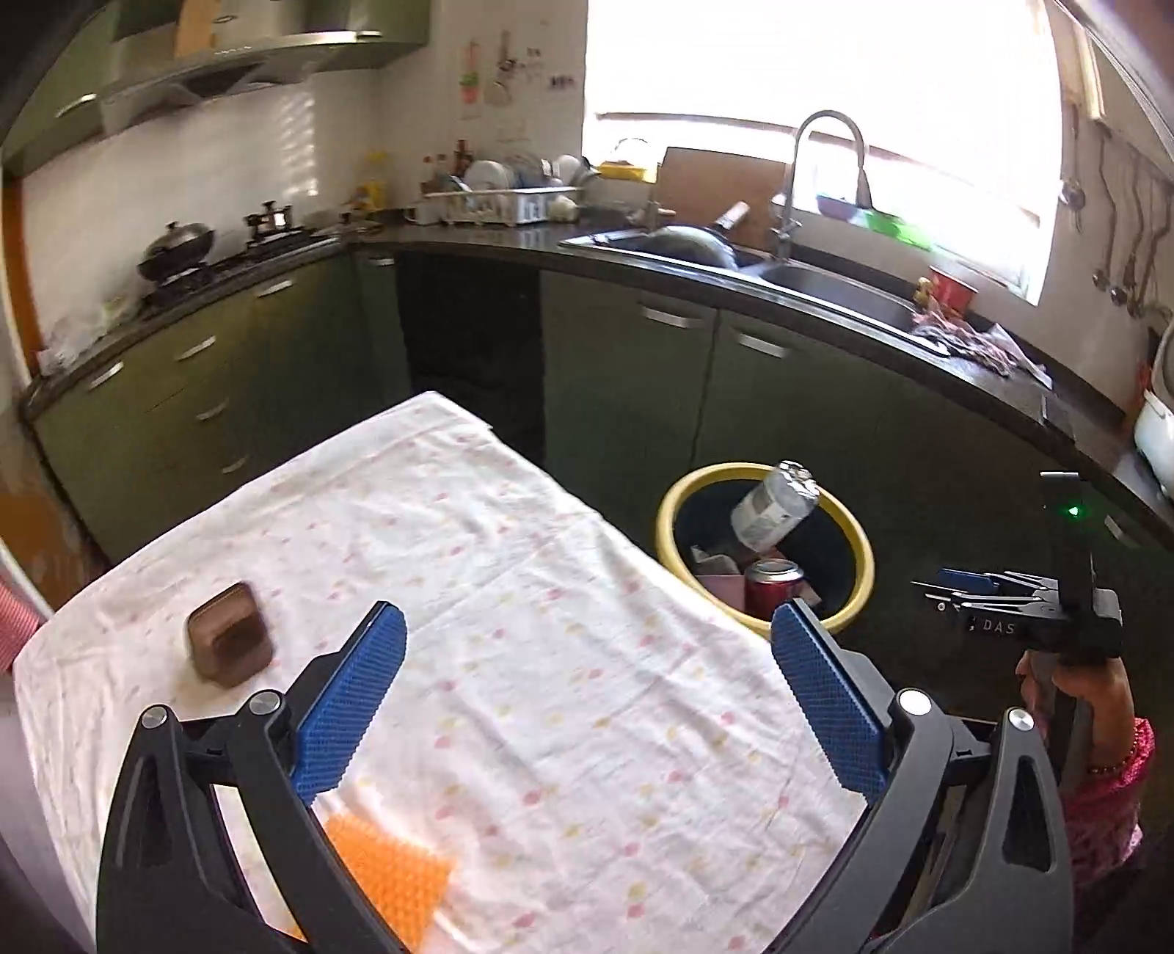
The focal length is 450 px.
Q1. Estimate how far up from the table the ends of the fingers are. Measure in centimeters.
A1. 14.6

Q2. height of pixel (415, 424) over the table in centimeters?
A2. 1.6

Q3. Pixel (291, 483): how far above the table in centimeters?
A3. 1.5

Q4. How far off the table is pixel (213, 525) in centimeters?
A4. 1.8

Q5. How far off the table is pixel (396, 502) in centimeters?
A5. 0.0

